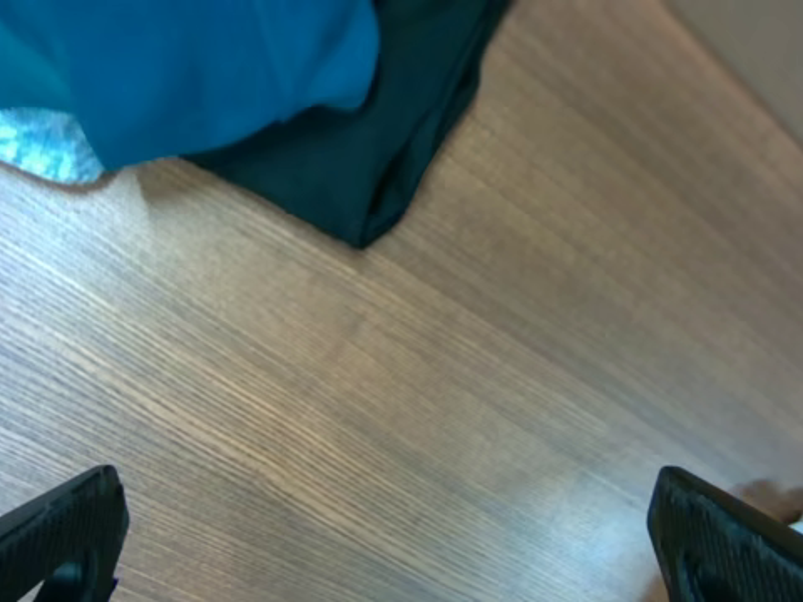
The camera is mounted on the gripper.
Question: Give the vertical distance between the gripper's pointing direction and the black garment at (333, 164) in the hand-mounted camera view.
(1) down: 0.021m
(2) up: 0.021m
Answer: 2

Question: Does the TCP fall short of the black garment at (333, 164) after 0.4m along its heading?
(1) Yes
(2) No
Answer: 2

Question: Should the TCP slide left or right to align with the black garment at (333, 164)?
(1) left
(2) right
Answer: 1

